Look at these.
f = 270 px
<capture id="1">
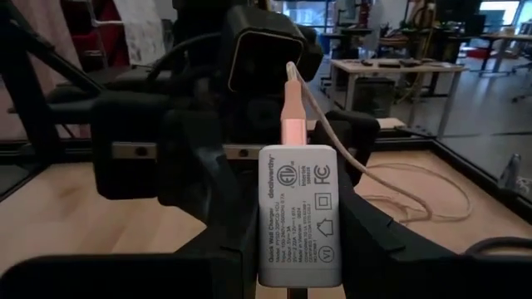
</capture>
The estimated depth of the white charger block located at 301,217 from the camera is 8.4 centimeters.
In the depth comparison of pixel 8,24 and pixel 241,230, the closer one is pixel 241,230.
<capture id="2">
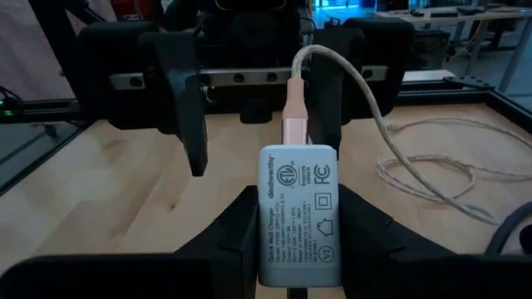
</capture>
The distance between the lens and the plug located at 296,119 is 10.0 centimeters.
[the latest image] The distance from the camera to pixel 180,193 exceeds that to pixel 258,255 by 25.1 centimeters.
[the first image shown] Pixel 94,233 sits 32.1 centimeters from the camera.
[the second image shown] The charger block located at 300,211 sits 8.6 centimeters from the camera.
